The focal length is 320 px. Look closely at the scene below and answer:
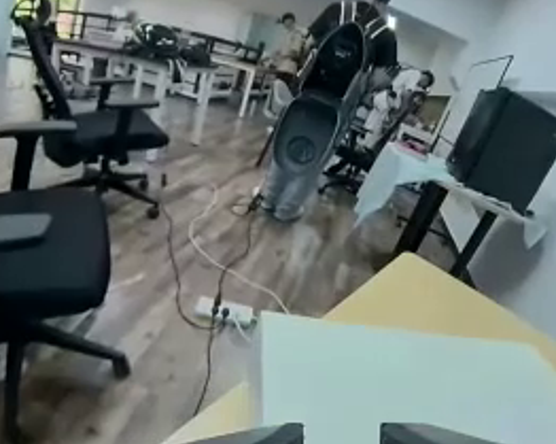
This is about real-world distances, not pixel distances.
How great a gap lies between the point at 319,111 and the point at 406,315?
149.2cm

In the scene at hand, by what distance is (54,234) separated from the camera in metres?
0.783

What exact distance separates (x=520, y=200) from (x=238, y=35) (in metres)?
5.104

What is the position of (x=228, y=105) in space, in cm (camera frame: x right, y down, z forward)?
(-81.6, -185.0, 511.4)

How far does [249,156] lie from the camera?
3187 millimetres

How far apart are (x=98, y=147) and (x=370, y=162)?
2093 millimetres

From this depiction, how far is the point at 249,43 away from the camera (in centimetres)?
504.8

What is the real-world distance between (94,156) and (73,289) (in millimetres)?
1047

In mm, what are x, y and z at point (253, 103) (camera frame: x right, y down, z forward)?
(-453, -2049, 5542)

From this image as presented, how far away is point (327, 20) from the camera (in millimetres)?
1600

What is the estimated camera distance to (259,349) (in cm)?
22.1

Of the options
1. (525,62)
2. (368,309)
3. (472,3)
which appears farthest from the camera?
(472,3)

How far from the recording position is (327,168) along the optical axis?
3.388m

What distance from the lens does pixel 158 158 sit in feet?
8.396

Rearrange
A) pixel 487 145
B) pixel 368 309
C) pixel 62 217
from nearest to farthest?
1. pixel 368 309
2. pixel 62 217
3. pixel 487 145

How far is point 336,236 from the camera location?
2.177 meters

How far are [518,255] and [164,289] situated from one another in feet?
6.249

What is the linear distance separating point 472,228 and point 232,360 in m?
2.147

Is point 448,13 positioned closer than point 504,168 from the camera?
No

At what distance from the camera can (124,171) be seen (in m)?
2.181

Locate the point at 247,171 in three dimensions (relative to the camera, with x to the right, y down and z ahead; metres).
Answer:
(-0.268, -0.440, 2.816)

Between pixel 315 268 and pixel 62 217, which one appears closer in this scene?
pixel 62 217

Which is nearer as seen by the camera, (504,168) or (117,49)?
(504,168)
